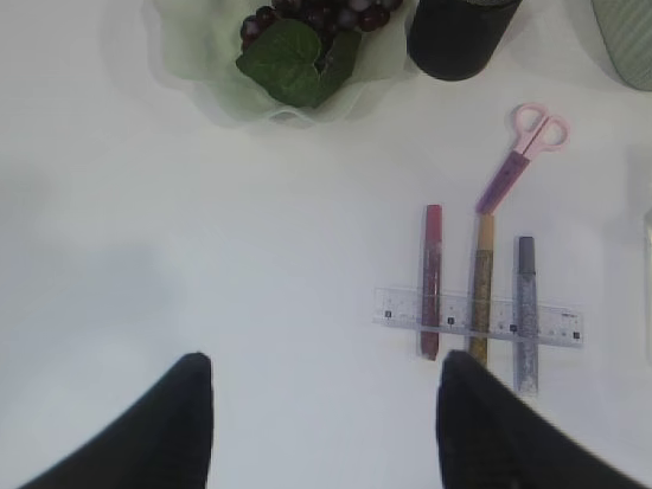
**Question:** Depth reading at the spot at pixel [151, 261], in centimetres? Number only.
**Answer:** 48.0

**Question:** What is the distance between the camera and the spot at pixel [643, 481], in centimetres? Number only.
**Answer:** 45.2

**Question:** Give me the range from the camera to the spot at pixel [181, 354]. (Unit: centimetres) Number only.
**Answer:** 46.0

**Question:** depth check: the spot at pixel [587, 193] vs the spot at pixel [349, 442], which is farther
**Answer:** spot at pixel [587, 193]

**Question:** From this vantage point, how far off is the spot at pixel [621, 438], in centimetres? Number only.
**Answer:** 45.9

**Question:** Could you tell me how far apart the spot at pixel [44, 288] and the spot at pixel [643, 481] really are, in centimetres? Number only.
**Answer:** 48.9

